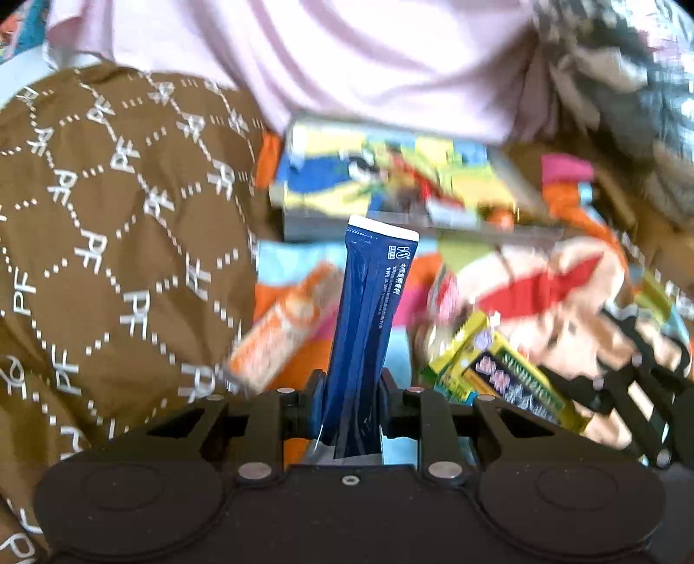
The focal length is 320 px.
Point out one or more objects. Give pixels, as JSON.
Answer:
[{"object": "long dark-blue foil stick sachet", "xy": [369, 321]}]

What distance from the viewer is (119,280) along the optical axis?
0.666 ft

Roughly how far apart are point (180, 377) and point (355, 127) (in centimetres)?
44.2

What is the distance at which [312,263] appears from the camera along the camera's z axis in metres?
0.332

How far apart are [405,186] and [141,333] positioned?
318 millimetres

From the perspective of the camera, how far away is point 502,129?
1.707 ft

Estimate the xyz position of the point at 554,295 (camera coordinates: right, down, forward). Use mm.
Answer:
(257, -5, 354)

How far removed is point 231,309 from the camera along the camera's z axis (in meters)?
0.256

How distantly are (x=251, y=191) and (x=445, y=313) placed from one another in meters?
0.238

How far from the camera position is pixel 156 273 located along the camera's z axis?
0.697 ft

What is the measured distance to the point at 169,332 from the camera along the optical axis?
0.645ft

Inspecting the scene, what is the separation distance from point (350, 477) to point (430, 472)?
17 millimetres

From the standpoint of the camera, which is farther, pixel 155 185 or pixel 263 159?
pixel 263 159

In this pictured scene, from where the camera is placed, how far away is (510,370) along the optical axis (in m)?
0.181

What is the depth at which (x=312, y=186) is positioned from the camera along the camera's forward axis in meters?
0.376

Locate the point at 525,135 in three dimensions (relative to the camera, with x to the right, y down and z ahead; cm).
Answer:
(35.5, -33.3, 53.1)

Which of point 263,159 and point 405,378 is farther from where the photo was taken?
point 263,159

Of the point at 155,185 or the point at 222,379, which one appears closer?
the point at 222,379
